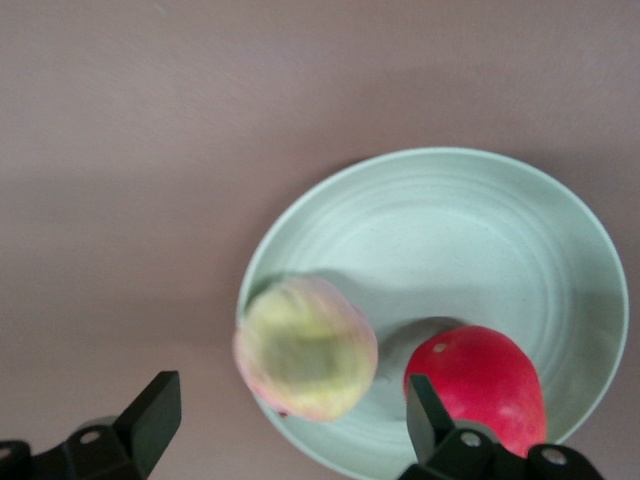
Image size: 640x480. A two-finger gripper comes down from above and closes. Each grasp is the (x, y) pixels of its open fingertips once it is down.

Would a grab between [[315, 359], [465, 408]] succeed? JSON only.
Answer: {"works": false, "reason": "finger_hits_object"}

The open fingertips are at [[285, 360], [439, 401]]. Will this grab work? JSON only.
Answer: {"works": false, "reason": "finger_hits_object"}

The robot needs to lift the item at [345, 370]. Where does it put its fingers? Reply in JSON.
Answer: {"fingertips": [[226, 326], [392, 356]]}

